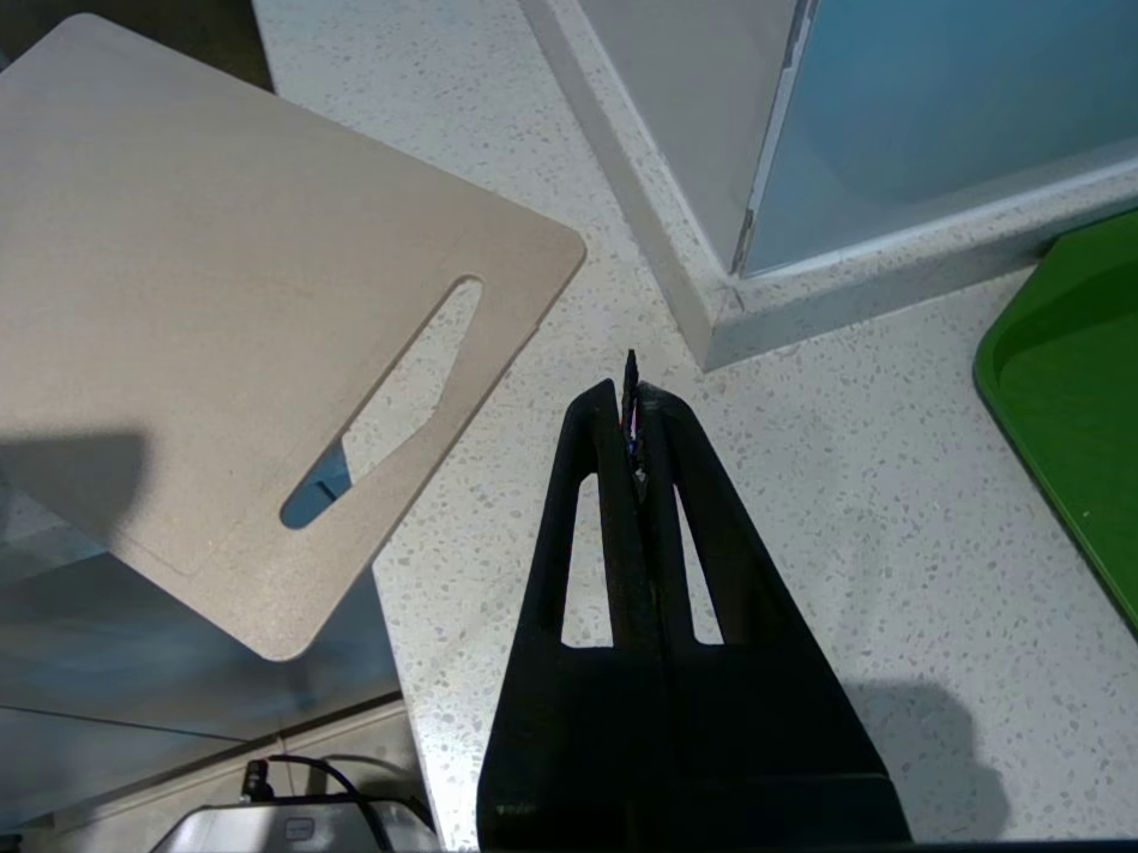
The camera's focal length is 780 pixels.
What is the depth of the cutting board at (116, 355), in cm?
40.8
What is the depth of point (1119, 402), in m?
0.335
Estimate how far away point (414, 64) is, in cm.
45.3
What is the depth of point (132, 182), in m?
0.413
